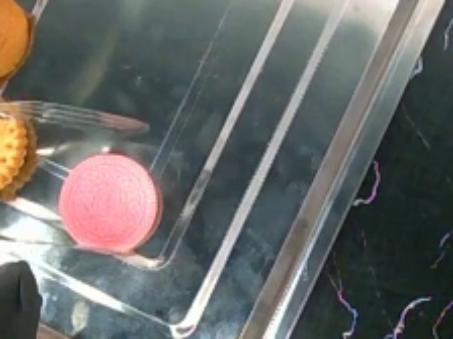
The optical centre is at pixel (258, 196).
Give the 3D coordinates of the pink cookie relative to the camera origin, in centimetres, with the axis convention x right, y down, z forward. [-6.7, 0.3, 35.6]
